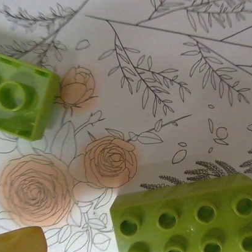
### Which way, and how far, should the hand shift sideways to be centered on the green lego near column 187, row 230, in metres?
right 0.012 m

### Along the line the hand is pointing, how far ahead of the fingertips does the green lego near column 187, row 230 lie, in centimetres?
0.6 cm

